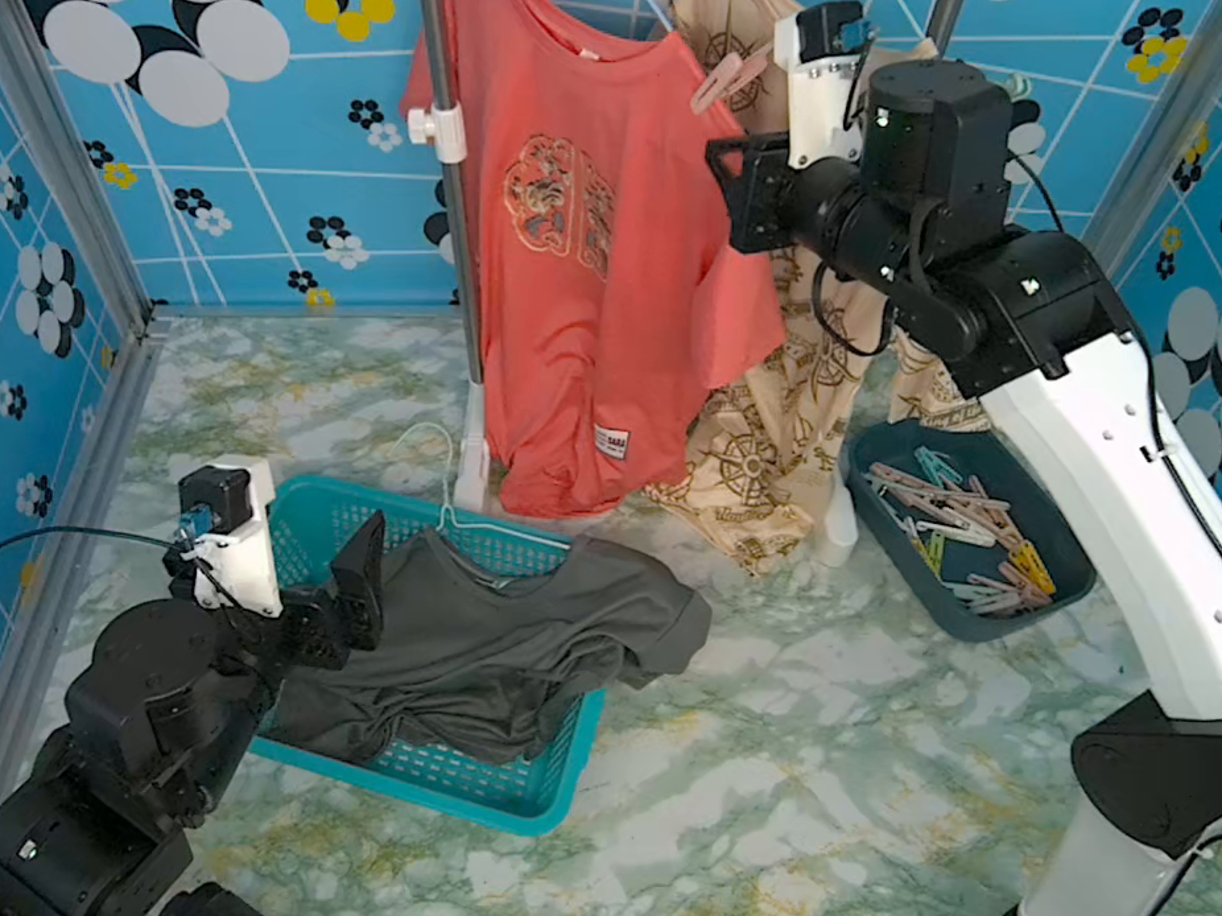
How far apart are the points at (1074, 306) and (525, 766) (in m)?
0.61
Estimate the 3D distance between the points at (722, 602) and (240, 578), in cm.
56.0
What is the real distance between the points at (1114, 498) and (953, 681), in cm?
53.2
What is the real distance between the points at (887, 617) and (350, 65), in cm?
78.3
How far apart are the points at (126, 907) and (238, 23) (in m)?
0.81
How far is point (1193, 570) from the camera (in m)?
0.45
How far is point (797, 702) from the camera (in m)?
0.91
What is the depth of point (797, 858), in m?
0.82
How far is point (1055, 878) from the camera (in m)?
0.61
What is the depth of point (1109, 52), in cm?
99.4
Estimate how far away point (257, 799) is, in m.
0.86
